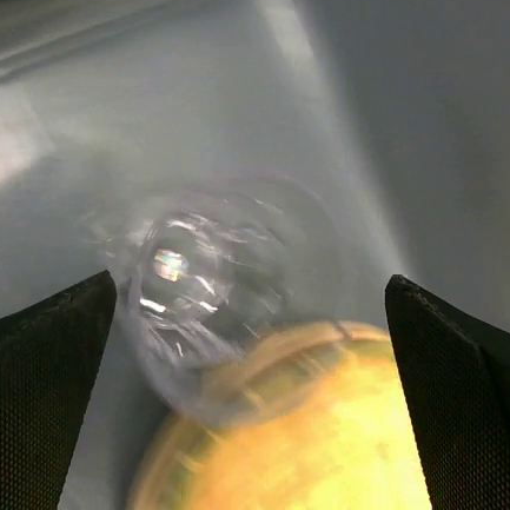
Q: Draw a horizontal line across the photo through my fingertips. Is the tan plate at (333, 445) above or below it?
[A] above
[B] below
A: B
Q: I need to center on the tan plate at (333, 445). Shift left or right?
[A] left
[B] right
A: B
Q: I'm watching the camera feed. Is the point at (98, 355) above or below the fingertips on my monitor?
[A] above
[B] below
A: B
